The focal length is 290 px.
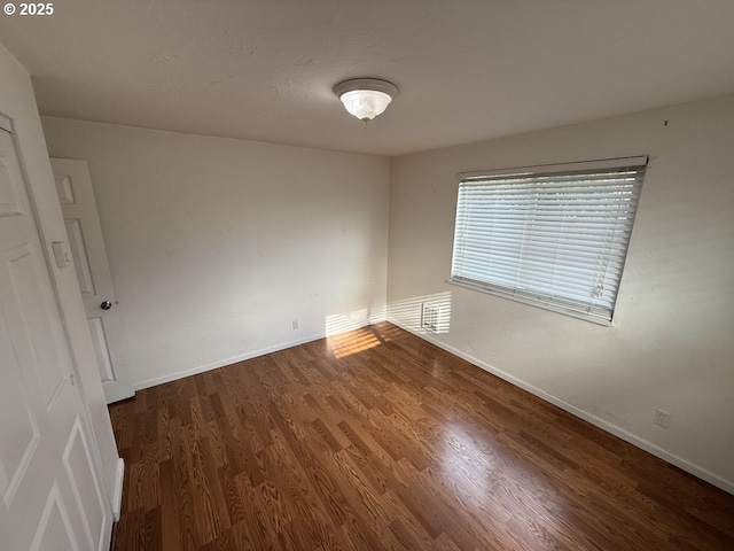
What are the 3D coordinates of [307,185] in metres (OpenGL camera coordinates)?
(-0.63, 0.96, -3.07)

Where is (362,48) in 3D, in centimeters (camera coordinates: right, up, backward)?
(-2, 85, -108)

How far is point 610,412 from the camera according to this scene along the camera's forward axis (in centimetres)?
209

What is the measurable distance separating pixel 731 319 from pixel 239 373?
357cm

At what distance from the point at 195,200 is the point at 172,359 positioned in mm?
1487

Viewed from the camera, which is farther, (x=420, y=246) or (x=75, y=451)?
(x=420, y=246)

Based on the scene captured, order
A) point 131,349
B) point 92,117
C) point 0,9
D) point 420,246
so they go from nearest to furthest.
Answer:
1. point 0,9
2. point 92,117
3. point 131,349
4. point 420,246

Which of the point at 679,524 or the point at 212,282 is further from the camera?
the point at 212,282

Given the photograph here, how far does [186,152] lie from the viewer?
7.91ft

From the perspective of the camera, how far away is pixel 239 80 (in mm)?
1352

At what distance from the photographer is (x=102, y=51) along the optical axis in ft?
3.57

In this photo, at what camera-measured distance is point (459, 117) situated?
1910mm

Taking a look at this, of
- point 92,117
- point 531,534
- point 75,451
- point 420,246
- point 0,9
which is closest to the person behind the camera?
point 0,9

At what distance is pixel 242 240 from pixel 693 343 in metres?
3.43

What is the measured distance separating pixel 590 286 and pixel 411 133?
180 centimetres

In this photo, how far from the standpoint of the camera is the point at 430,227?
3256 mm

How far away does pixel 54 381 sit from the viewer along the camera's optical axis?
1.08 meters

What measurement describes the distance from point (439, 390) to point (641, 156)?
2.21 metres

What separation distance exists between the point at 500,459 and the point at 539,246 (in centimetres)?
163

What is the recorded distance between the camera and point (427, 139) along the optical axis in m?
2.56

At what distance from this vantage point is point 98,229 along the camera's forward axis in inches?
83.7

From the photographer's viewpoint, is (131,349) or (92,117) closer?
(92,117)

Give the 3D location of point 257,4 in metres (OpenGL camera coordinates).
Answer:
(-0.32, 0.79, -0.84)
